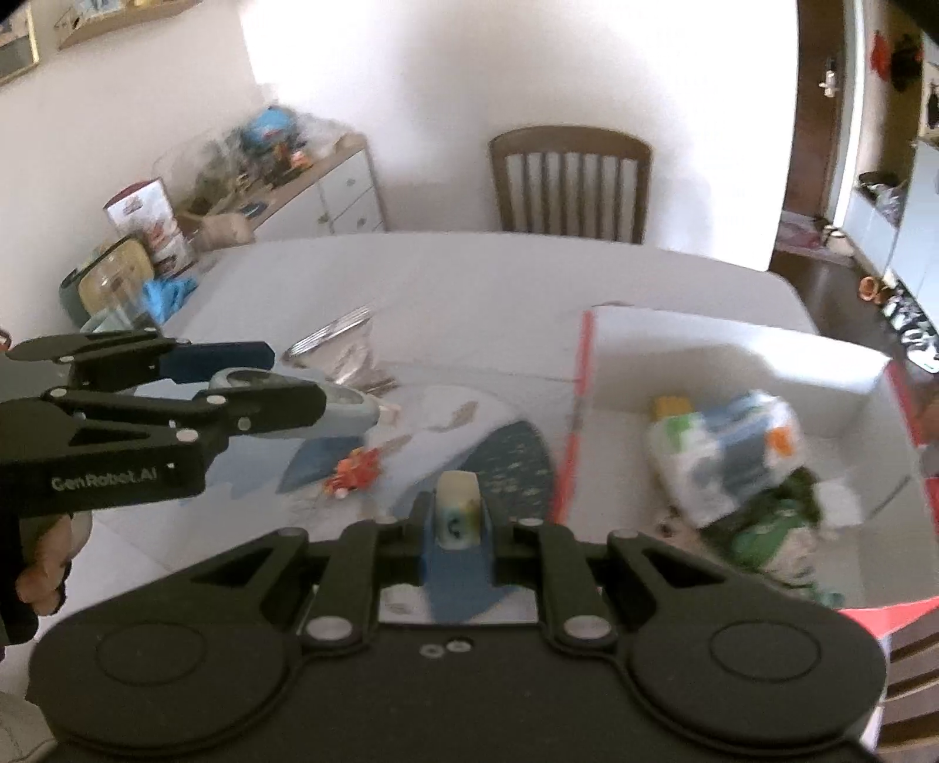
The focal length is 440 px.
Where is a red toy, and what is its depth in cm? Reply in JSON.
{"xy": [355, 468], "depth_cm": 35.7}
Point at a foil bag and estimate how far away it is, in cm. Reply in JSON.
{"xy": [341, 346], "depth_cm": 40.3}
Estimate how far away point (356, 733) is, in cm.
3.8
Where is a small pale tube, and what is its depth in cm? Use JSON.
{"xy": [455, 511], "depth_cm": 12.0}
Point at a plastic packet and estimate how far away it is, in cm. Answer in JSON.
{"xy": [727, 452], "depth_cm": 23.6}
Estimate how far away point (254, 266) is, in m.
0.702
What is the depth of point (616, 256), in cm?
54.9
